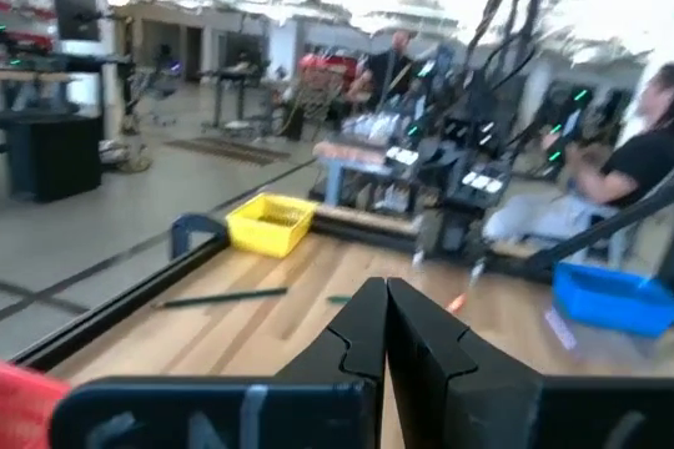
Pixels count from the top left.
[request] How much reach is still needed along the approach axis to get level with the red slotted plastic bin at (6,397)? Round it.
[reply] 0.14 m
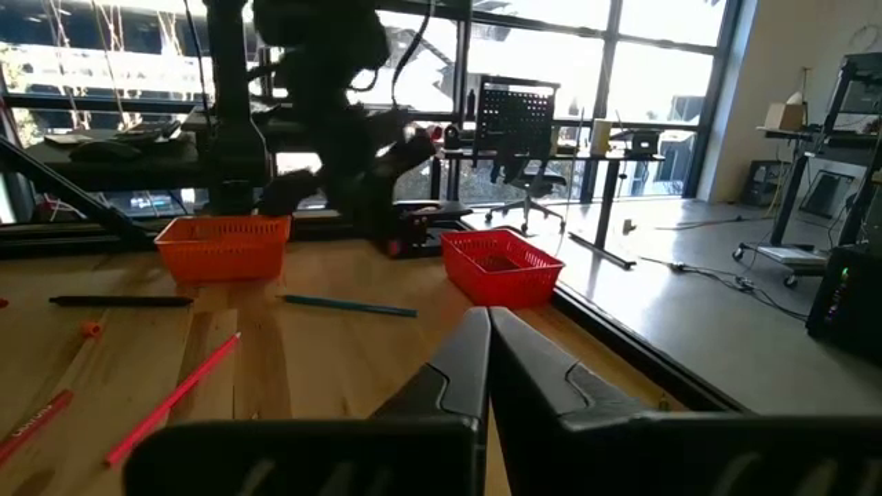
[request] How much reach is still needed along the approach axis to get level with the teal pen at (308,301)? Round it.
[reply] 0.37 m
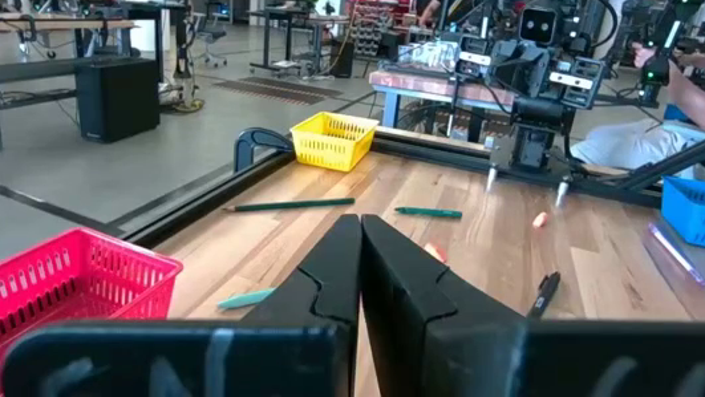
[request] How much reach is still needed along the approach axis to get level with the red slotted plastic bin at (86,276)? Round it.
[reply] 0.20 m
